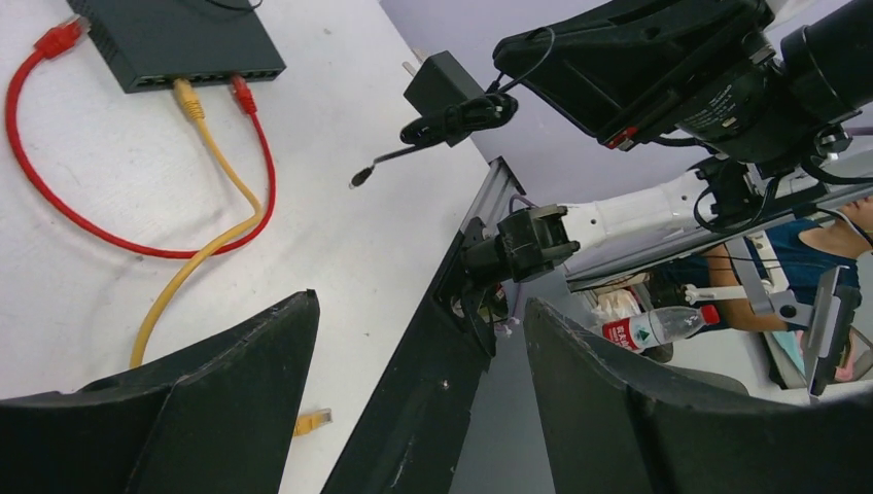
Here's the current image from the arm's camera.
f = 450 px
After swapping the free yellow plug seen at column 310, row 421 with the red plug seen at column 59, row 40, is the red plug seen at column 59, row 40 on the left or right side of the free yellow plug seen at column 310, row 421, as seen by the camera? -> Right
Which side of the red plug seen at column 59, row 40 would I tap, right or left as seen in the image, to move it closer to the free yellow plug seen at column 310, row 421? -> Left
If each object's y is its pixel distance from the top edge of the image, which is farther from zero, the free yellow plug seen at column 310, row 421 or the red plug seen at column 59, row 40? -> The free yellow plug
